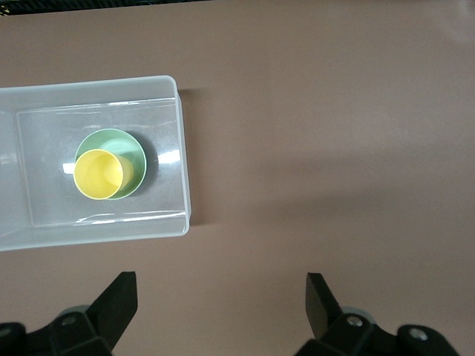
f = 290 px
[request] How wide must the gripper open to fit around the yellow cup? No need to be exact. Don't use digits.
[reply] eight centimetres
